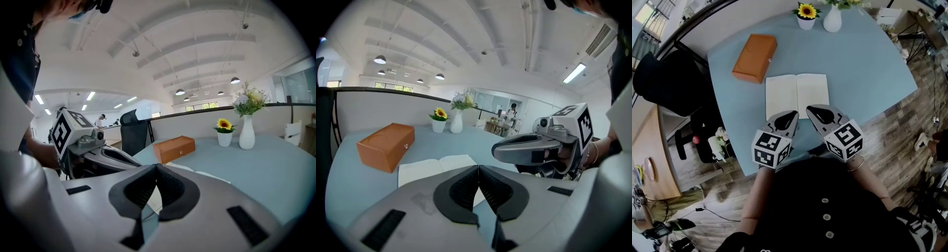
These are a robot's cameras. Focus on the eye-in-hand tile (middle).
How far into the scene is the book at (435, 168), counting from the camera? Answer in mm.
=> 248
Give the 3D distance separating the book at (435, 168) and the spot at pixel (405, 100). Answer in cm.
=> 51.9
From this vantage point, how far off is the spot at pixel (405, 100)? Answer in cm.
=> 44.3
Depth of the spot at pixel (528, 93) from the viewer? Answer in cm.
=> 286.2
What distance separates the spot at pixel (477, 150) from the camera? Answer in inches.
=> 17.8
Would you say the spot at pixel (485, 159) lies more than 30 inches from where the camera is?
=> no
